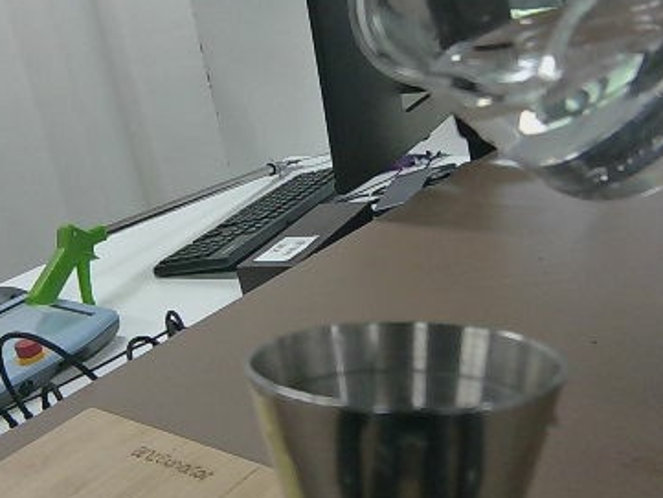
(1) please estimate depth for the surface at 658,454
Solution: 0.465 metres
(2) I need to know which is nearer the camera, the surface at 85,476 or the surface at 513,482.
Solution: the surface at 513,482
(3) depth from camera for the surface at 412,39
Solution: 0.154 metres
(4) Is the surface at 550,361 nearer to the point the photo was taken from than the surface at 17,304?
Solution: yes
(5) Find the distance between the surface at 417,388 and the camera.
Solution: 0.148 metres
